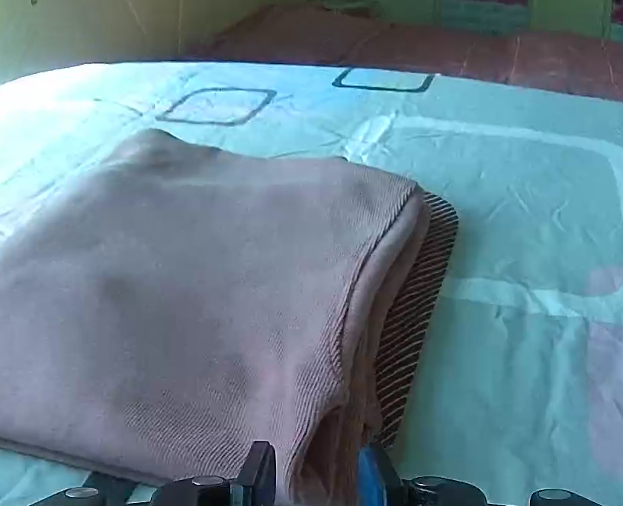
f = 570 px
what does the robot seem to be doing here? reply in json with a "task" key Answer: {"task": "folding or handling a piece of cloth"}
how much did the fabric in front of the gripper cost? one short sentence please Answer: i can't tell the price from a photo.
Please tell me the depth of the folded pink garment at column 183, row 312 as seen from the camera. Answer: 259 mm
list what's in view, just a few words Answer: folded cloth, patterned sheet, gripper fingers
